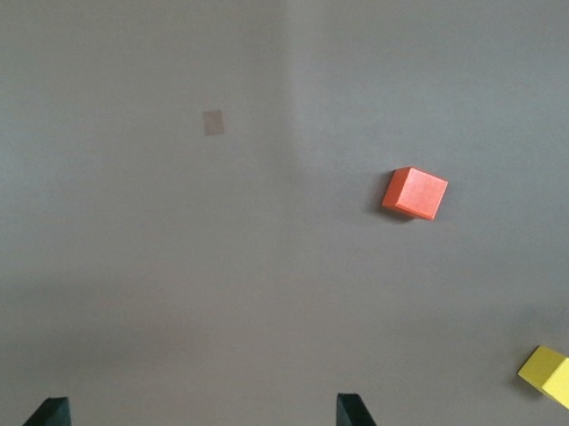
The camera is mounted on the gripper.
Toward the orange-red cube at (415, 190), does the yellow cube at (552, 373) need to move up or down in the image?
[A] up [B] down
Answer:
[A]
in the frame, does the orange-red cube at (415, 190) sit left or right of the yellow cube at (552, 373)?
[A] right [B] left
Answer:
[B]
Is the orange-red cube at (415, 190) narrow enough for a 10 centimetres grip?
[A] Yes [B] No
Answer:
[A]
